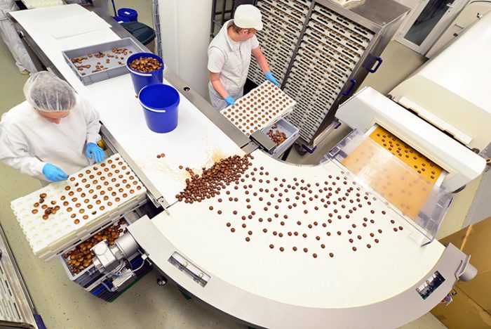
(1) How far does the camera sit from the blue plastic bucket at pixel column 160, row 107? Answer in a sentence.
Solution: Measured from the camera, the blue plastic bucket at pixel column 160, row 107 is 5.7ft away.
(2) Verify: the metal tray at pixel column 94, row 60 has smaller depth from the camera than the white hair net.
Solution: No
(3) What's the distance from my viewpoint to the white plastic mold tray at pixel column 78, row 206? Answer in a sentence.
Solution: From where the picture was taken, the white plastic mold tray at pixel column 78, row 206 is about 4.6ft away.
